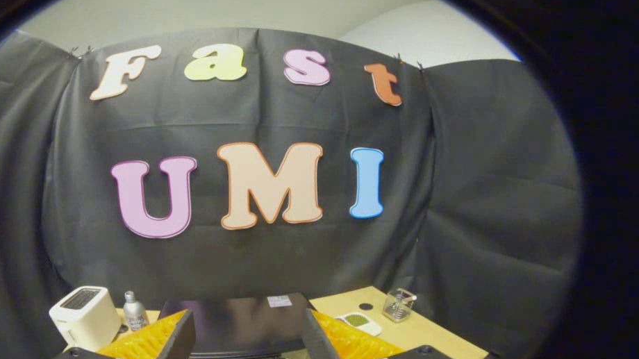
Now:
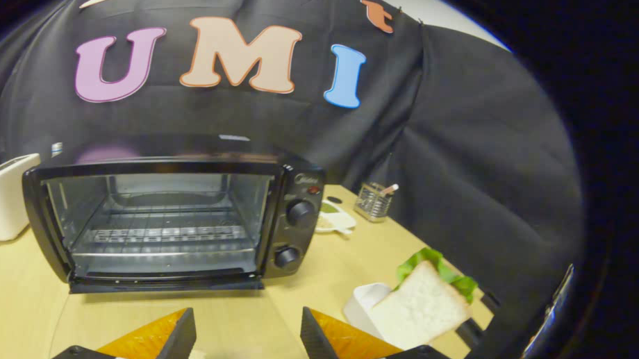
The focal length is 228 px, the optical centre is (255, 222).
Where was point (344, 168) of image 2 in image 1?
[375, 271]
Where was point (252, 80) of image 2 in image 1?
[285, 214]
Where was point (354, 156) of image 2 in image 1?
[383, 259]
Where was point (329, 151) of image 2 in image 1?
[360, 262]
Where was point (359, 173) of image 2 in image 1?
[389, 270]
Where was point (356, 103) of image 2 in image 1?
[380, 209]
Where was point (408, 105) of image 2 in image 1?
[427, 186]
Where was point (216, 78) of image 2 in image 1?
[253, 218]
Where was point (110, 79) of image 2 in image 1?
[155, 215]
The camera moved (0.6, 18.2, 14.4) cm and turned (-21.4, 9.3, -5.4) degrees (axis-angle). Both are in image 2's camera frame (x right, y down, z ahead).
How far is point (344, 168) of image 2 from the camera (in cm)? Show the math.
In image 1: (375, 271)
Lens distortion: too large to triangulate
Estimated depth ≈ 85.1 cm
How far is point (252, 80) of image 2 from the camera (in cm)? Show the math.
In image 1: (285, 214)
Lens distortion: too large to triangulate
Estimated depth ≈ 56.3 cm
